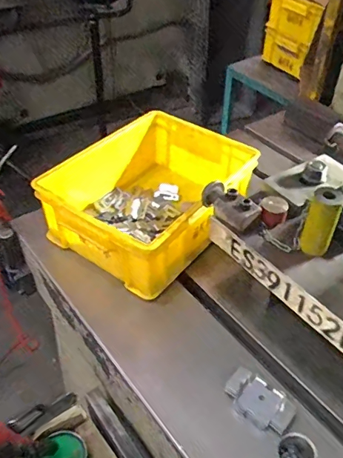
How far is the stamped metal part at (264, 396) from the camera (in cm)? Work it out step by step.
Edge pixels: (228, 379), (290, 424)
Real span ≈ 10.2 cm
Span in pixels = √((290 − 228)² + (424 − 379)²) = 77 px
Focal length ≈ 450 px
Distance from the camera = focal length × real span / span in pixels = 450 × 10.2 / 77 = 59.6 cm
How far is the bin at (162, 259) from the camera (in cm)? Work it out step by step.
Edge pixels: (237, 141), (128, 291)
Real span ≈ 34.6 cm
Span in pixels = √((237 − 128)² + (291 − 141)²) = 185 px
Distance from the camera = focal length × real span / span in pixels = 450 × 34.6 / 185 = 84.2 cm
